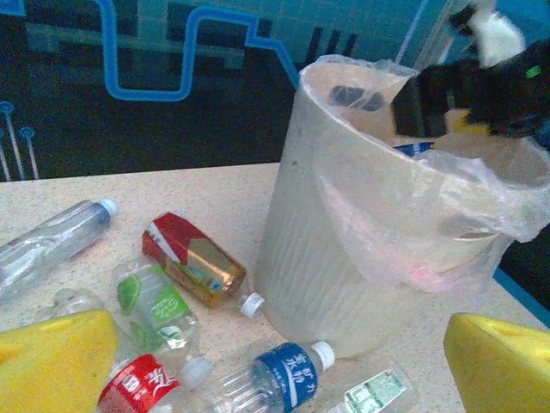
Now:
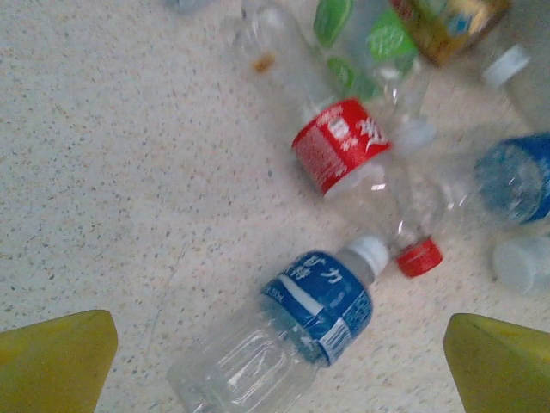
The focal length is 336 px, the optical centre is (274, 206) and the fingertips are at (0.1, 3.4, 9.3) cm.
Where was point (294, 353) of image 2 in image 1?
out of view
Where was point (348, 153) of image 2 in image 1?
[140, 401]
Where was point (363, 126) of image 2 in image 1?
[151, 376]
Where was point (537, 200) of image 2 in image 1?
[280, 396]
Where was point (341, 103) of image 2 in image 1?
[133, 362]
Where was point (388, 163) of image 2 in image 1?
[174, 399]
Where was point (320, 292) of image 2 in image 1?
out of view
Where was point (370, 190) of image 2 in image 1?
out of view
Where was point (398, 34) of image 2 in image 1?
[174, 302]
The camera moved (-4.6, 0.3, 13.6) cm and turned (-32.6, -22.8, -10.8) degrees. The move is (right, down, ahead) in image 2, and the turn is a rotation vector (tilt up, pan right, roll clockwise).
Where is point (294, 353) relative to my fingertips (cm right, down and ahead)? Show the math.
Match in image 1: out of view, so can't triangulate
Depth ≈ 18.3 cm
Right of the camera = (x - centre x) × depth / focal length = (294 - 274) × 18.3 / 336 = 1.1 cm
Down from the camera = (y - centre y) × depth / focal length = (353 - 206) × 18.3 / 336 = 8.0 cm
Offset = (right, down, depth) - fingertips = (1.1, 8.0, 18.3) - (0.1, 3.4, 9.3) = (1.0, 4.6, 9.0) cm
Is that point where the fingertips would close? no
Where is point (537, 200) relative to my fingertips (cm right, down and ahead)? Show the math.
Match in image 1: (280, 396)
Lens distortion: small
With the camera's turn undone = (280, 396) rotated by (32.6, 22.8, 10.8) degrees = (397, 202)
Shift in x = 397 - 537 = -140 px
Pixels from centre = 397 - 274 = 123 px
Depth = (focal length × move right - pixels from centre × move ahead) / shift = (336 × (-4.6) - 123 × 13.6) / (-140) = (-1545.6 - 1672.8) / (-140) = -3218.4 / (-140) = 23.0 cm
Right of the camera ≈ 18.3 cm
Down from the camera ≈ -0.4 cm
Offset = (right, down, depth) - fingertips = (18.3, -0.4, 23.0) - (0.1, 3.4, 9.3) = (18.2, -3.8, 13.7) cm
Is that point where the fingertips would close? no
